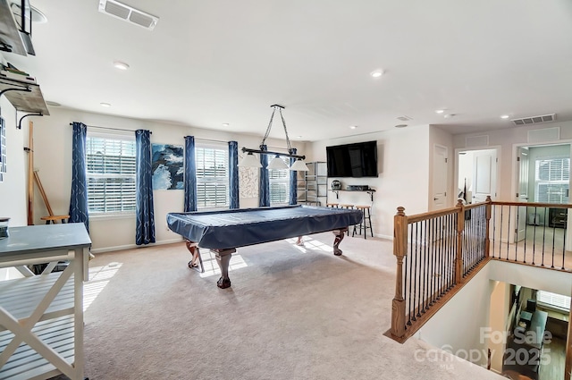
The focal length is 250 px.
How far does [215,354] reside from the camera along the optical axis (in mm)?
1896

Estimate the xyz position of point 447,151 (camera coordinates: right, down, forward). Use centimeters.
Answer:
(369, -88, 580)

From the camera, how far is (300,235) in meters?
3.67

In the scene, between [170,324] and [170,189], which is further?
[170,189]

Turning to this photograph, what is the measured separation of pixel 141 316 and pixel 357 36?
10.4ft

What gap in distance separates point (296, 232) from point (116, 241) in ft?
11.6

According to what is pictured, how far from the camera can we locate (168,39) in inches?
83.6

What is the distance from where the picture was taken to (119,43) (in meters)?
2.19

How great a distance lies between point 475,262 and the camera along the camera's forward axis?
3.71 metres

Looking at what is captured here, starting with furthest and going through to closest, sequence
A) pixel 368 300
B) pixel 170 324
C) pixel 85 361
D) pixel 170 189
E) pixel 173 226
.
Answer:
pixel 170 189
pixel 173 226
pixel 368 300
pixel 170 324
pixel 85 361

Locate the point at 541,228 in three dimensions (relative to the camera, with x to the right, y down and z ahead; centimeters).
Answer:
(675, 102, 670)

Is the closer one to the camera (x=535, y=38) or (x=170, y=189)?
(x=535, y=38)

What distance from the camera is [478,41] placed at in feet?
6.88

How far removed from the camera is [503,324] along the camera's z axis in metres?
4.61

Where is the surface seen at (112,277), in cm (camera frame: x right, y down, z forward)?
(-233, 118, 340)

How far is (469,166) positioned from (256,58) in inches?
317

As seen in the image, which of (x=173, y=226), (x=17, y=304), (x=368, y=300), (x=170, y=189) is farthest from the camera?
(x=170, y=189)

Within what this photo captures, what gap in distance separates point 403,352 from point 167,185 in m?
4.90

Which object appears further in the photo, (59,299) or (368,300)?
(368,300)

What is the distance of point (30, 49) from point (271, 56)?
1.71 meters

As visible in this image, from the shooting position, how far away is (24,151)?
352 cm

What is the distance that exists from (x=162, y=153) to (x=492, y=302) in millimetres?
6825

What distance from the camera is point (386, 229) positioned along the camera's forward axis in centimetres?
593
